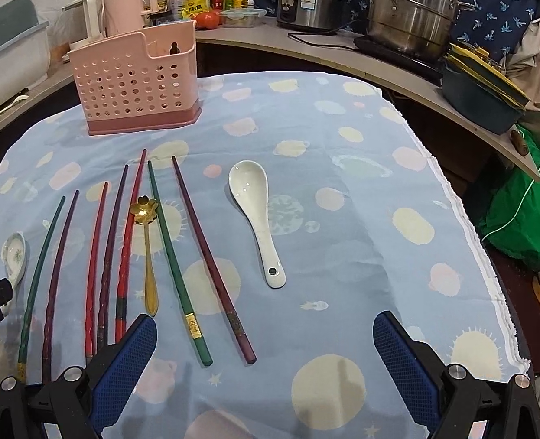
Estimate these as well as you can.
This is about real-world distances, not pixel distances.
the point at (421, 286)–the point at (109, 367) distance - 0.226 meters
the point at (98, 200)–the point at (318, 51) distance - 0.641 meters
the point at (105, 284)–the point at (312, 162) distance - 0.245 meters
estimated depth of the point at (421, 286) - 0.199 meters
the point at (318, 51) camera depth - 0.612 meters
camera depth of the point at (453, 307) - 0.184 meters
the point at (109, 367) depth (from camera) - 0.065 meters
